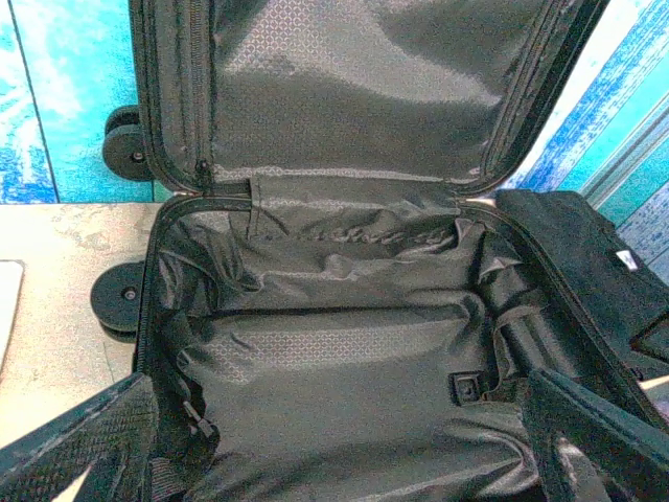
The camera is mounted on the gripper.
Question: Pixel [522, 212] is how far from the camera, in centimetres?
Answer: 63.1 cm

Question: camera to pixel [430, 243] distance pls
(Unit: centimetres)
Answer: 45.8 cm

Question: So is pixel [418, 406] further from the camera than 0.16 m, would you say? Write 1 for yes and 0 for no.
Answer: 1

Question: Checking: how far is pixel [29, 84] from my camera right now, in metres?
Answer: 0.356 m

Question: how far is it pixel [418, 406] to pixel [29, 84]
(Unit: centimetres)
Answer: 44.6 cm

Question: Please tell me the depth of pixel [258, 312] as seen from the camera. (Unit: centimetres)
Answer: 38.5 cm

